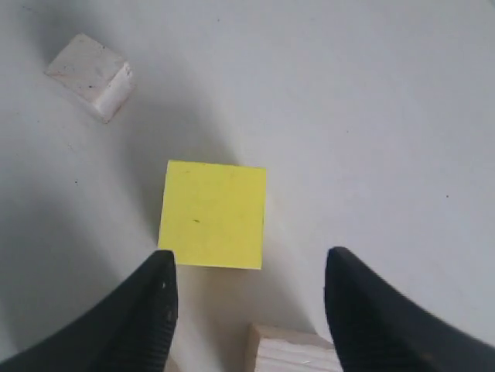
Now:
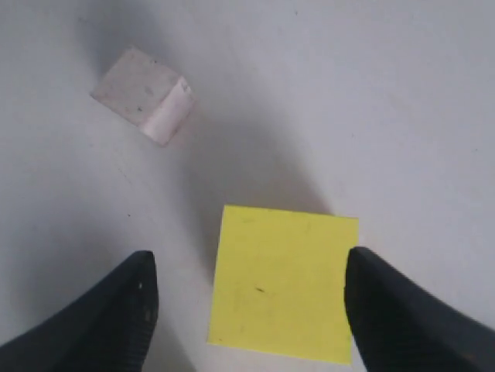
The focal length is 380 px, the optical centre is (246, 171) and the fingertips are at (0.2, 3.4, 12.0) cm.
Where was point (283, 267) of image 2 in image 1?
[214, 204]
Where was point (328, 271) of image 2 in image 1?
[246, 206]
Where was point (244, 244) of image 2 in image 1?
[184, 188]
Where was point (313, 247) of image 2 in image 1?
[235, 190]
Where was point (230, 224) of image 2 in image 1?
[174, 174]
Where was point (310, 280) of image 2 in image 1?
[233, 213]
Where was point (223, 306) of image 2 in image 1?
[168, 233]
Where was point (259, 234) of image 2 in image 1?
[196, 181]
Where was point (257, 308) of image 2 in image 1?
[194, 233]
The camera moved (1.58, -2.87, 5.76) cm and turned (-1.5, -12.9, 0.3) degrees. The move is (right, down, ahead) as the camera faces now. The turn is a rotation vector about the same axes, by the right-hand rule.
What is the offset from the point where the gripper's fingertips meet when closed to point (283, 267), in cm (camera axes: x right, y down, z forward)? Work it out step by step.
Same point in image 1: (214, 204)
Lens distortion: small
Corrected for the turn = (214, 204) rotated by (1.5, 12.9, -0.3) degrees = (300, 194)
Shift in y = 194 - 267 = -73 px
Pixels from centre = 194 - 171 = 23 px
Depth = (focal length × move down - pixels from centre × move ahead) / shift = (380 × (-2.87) - 23 × 5.76) / (-73) = (-1090.6 - 132.48) / (-73) = -1223.08 / (-73) = 16.8 cm
Right of the camera = (x - centre x) × depth / focal length = (283 - 246) × 16.8 / 380 = 1.6 cm
Down from the camera = (y - centre y) × depth / focal length = (267 - 171) × 16.8 / 380 = 4.2 cm
From the fingertips = (right, down, depth) - fingertips = (1.6, 4.2, 16.8) - (0.2, 3.4, 12.0) = (1.4, 0.8, 4.8) cm
Would the fingertips close on that exact spot? no
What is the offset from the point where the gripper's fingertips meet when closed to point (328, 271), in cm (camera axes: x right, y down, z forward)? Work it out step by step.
Same point in image 1: (246, 206)
Lens distortion: small
Corrected for the turn = (246, 206) rotated by (1.5, 12.9, -0.3) degrees = (333, 196)
Shift in y = 196 - 271 = -75 px
Pixels from centre = 196 - 171 = 25 px
Depth = (focal length × move down - pixels from centre × move ahead) / shift = (380 × (-2.87) - 25 × 5.76) / (-75) = (-1090.6 - 144) / (-75) = -1234.6 / (-75) = 16.5 cm
Right of the camera = (x - centre x) × depth / focal length = (328 - 246) × 16.5 / 380 = 3.6 cm
Down from the camera = (y - centre y) × depth / focal length = (271 - 171) × 16.5 / 380 = 4.3 cm
From the fingertips = (right, down, depth) - fingertips = (3.6, 4.3, 16.5) - (0.2, 3.4, 12.0) = (3.4, 0.9, 4.5) cm
Would the fingertips close on that exact spot? no
